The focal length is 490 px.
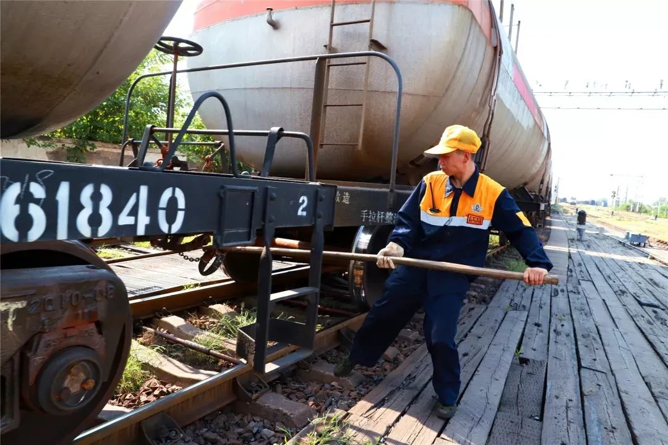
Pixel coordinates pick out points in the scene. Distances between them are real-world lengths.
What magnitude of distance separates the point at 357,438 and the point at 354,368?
1079 millimetres

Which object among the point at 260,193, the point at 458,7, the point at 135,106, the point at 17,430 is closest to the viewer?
the point at 17,430

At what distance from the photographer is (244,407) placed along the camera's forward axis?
298 cm

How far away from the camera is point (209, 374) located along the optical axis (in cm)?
311

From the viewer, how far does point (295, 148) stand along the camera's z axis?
4668 millimetres

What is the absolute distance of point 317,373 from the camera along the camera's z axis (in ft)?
11.5

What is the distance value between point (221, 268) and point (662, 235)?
30.2 m

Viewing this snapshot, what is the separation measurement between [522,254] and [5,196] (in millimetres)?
2725

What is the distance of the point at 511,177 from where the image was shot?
384 inches

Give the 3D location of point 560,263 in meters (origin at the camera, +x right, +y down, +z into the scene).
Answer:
(4.87, 0.88, 10.45)

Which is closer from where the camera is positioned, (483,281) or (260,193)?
(260,193)

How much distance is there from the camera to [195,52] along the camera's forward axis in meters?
4.11

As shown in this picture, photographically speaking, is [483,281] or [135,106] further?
[135,106]

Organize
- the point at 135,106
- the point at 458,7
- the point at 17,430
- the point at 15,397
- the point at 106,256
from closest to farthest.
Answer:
1. the point at 15,397
2. the point at 17,430
3. the point at 458,7
4. the point at 106,256
5. the point at 135,106

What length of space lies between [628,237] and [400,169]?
54.2 feet

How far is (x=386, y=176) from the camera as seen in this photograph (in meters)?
5.12

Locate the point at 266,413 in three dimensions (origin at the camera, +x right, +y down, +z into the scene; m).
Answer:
(-0.40, 1.13, 2.88)

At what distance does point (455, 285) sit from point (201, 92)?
3.51 m

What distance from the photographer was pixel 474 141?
2982 millimetres

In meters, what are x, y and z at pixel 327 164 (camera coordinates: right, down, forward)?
(-0.06, -0.57, 4.72)

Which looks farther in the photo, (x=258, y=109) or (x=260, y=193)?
(x=258, y=109)

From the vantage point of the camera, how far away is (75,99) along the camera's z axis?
1914 millimetres

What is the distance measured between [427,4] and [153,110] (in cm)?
1223
